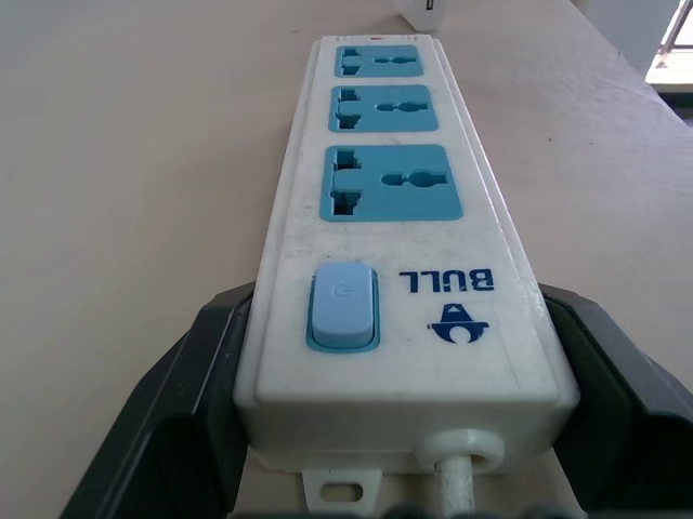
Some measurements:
> What's the range from the camera to the power strip (cm)?
8.9
> How far away does the pale blue switch sit from the point where this was shot (cm)?
7.5
> How wide is the pale blue switch, so I know how far to open the claw (cm)?
1.1
